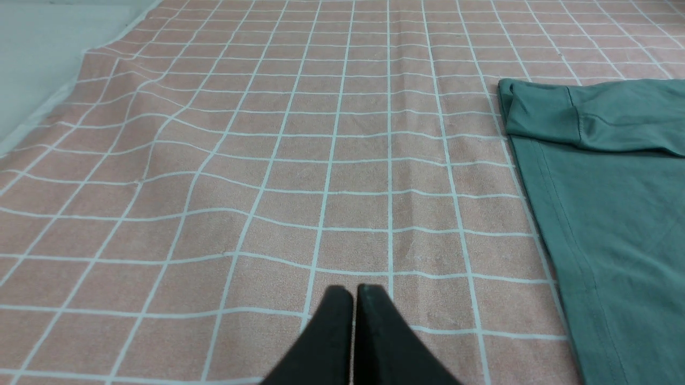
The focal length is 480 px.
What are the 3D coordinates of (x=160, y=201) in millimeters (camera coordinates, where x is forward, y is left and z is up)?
(344, 131, -2)

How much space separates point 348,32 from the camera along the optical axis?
0.61 meters

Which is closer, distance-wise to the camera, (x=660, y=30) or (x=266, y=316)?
(x=266, y=316)

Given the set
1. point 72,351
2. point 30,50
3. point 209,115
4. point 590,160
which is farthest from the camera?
point 30,50

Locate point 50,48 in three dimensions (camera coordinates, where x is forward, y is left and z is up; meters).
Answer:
(0.611, 0.372, 0.189)

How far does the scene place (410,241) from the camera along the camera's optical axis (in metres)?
0.31

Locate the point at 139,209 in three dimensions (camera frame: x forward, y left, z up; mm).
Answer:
(341, 145, -8)

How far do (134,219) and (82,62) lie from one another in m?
0.28

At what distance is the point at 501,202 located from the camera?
1.129ft

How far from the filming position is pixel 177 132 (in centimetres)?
40.9

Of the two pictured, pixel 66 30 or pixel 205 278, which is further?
pixel 66 30

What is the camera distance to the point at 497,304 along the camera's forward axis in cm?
27.3

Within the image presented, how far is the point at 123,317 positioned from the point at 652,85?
0.49 metres

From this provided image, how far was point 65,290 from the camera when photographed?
0.939 ft

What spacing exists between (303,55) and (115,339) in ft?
1.29

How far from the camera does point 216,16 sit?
0.67m

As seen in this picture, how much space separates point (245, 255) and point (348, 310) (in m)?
0.21

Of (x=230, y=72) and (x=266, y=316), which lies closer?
(x=266, y=316)

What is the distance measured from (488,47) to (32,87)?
1.679 feet

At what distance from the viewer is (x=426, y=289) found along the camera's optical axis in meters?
0.28

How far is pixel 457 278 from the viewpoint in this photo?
0.29m

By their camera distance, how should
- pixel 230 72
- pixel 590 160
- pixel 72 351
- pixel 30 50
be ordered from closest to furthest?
pixel 72 351 → pixel 590 160 → pixel 230 72 → pixel 30 50

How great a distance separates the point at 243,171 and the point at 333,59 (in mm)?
234
